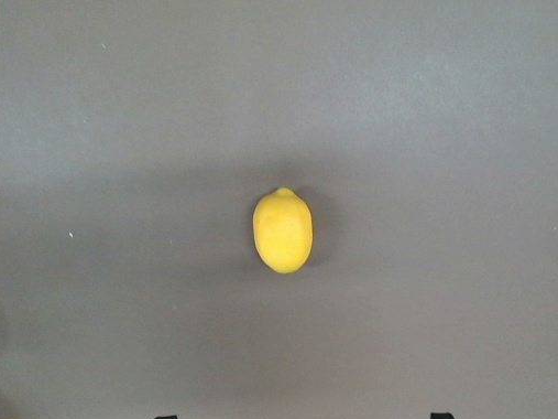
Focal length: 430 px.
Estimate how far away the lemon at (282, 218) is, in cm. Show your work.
Real size ≈ 8.9 cm
Endpoints: (282, 187), (282, 272)
Apparent size = 272 - 187 = 85 px
Distance = focal length · real size / apparent size = 430 · 8.9 / 85 = 45.0 cm
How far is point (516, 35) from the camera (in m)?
0.426
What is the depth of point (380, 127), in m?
0.455
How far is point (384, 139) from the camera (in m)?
0.459
